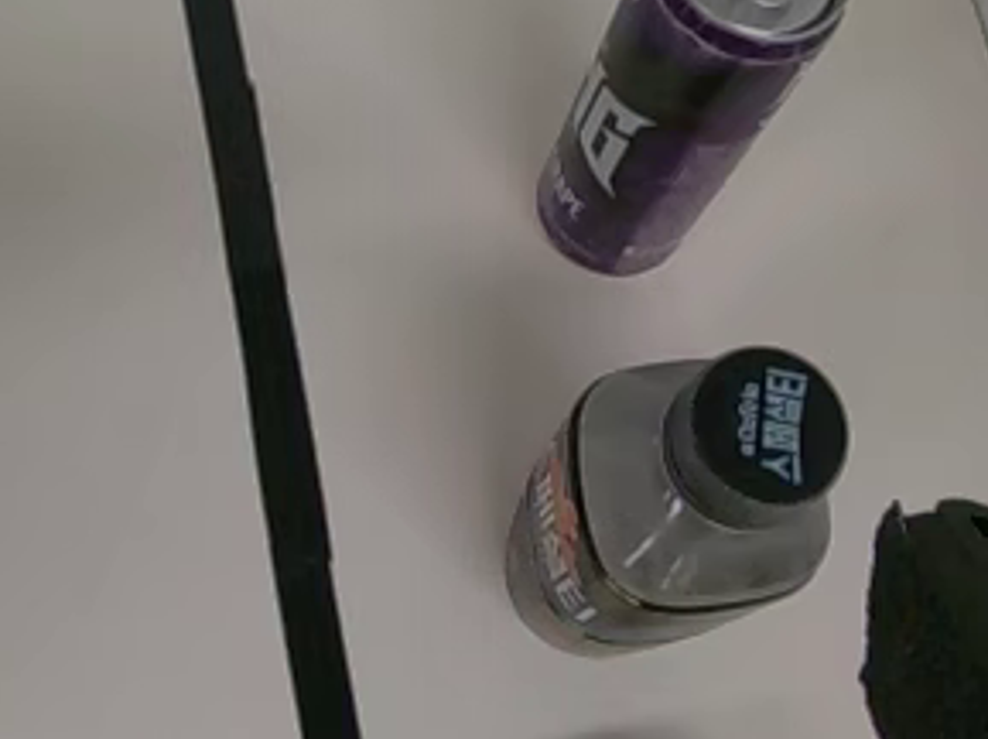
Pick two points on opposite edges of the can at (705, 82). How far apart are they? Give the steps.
True size ≈ 5.3 cm
Opposite edges: (605, 32), (770, 115)
Size in the image = √((770 - 605)² + (115 - 32)²) = 185 px
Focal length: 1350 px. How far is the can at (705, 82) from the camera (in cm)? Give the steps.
Distance = focal length · true size / size in the image = 1350 · 5.3 / 185 = 38.7 cm
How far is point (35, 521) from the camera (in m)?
0.43
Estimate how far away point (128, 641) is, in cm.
42.5
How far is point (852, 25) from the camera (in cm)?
54.6
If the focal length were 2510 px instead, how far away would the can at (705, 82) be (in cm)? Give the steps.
Distance = focal length · true size / size in the image = 2510 · 5.3 / 185 = 71.9 cm
